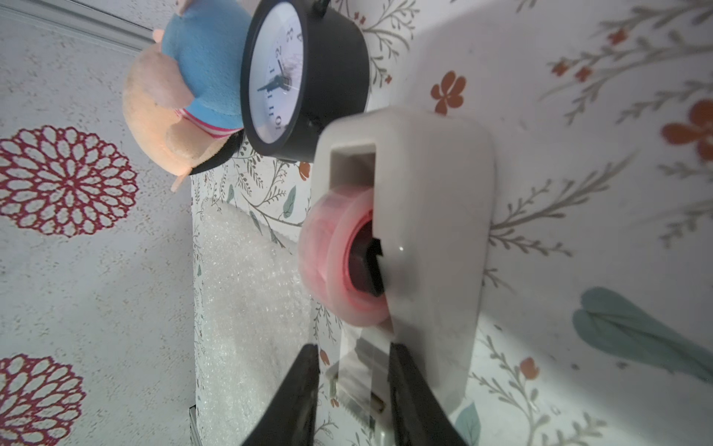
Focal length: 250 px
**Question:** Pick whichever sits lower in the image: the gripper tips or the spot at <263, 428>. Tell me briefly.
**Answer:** The spot at <263, 428> is lower in the image.

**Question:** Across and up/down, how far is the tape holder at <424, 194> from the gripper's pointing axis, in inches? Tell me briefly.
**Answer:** Go 0.8 inches right and 2.4 inches up.

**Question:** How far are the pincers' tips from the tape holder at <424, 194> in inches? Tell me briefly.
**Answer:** It measures 2.5 inches.

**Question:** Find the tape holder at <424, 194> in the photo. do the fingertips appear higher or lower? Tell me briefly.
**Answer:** The fingertips are lower in the photo.

